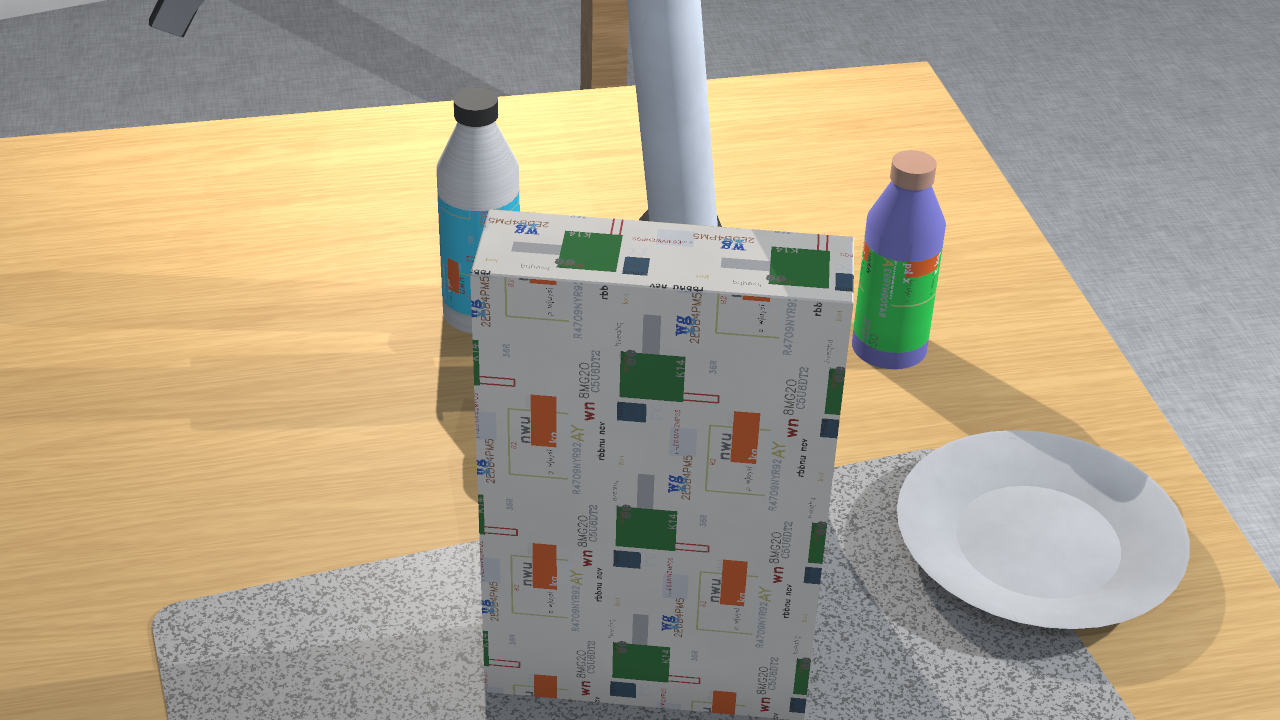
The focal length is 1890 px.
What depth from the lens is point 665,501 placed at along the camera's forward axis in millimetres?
992

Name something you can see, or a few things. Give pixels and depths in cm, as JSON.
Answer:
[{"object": "plate", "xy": [1043, 529], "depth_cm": 121.3}]

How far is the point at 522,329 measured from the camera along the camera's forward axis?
0.93 meters

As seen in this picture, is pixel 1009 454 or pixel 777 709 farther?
pixel 1009 454

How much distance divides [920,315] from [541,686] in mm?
409

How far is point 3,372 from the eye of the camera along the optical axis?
1.32m

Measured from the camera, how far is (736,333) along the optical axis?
920 millimetres

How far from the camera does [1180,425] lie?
2379 millimetres

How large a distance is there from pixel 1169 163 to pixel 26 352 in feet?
6.53

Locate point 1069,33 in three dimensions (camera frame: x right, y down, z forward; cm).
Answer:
(72.3, -55.0, 319.0)

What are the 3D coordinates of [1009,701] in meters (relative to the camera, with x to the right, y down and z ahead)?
(0.215, 0.199, 1.102)

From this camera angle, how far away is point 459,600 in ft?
3.79

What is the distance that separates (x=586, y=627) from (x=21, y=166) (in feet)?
2.40

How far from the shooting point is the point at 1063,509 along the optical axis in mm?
1228

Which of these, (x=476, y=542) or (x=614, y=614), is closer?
(x=614, y=614)

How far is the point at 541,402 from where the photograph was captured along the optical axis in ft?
3.15

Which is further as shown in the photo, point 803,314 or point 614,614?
point 614,614

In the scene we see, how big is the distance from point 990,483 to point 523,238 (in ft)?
1.45
